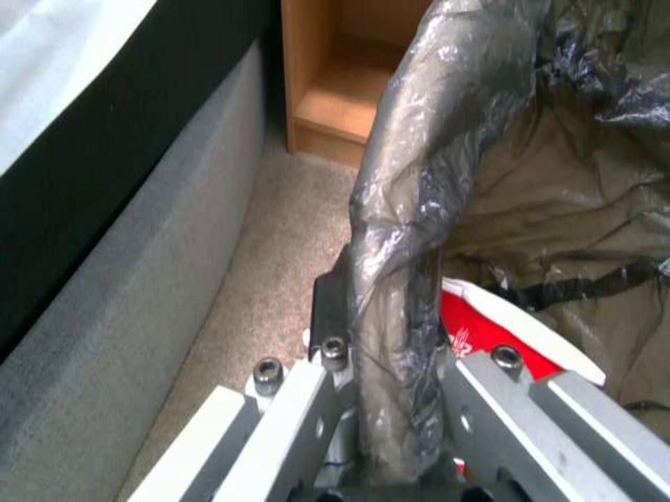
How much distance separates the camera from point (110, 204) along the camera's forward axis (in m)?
0.288

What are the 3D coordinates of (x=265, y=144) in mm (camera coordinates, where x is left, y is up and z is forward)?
(128, 160, 661)

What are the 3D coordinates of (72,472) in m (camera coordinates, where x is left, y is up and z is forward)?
(0.224, -0.141, 0.297)

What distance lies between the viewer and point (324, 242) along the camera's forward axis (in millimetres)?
557

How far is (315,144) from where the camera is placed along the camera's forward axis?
2.136 feet

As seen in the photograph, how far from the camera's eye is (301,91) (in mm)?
629

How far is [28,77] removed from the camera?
0.155 metres

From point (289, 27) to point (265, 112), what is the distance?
110 millimetres

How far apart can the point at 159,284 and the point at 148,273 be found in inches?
1.01

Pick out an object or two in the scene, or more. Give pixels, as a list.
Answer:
- red cup (481, 328)

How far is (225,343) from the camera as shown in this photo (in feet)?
1.525

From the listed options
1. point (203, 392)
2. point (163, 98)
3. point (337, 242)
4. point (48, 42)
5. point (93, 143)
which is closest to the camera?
point (48, 42)

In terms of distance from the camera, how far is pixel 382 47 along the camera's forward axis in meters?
0.740

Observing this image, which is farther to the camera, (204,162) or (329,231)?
(329,231)

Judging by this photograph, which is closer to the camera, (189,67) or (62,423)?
(62,423)

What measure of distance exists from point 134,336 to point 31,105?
0.706 ft

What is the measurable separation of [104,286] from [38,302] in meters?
0.049

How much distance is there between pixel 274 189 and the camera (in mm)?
610
